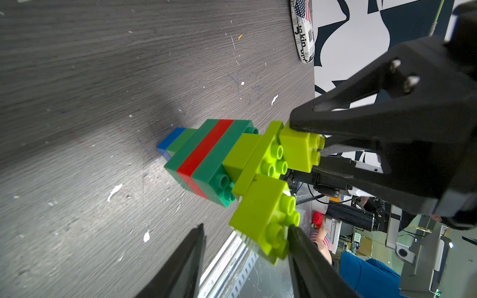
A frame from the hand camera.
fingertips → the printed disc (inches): 17
